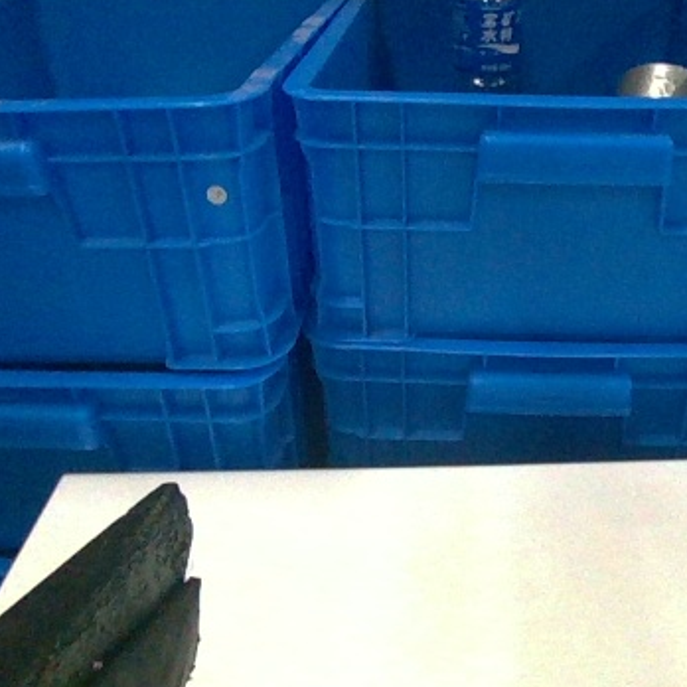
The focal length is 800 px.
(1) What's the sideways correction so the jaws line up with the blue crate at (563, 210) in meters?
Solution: That's 0.056 m right.
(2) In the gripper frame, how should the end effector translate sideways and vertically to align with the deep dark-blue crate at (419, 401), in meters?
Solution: The gripper should go 0.029 m left and 0.245 m down.
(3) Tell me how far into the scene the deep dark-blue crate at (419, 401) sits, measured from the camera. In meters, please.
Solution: Roughly 0.522 m from the viewpoint.
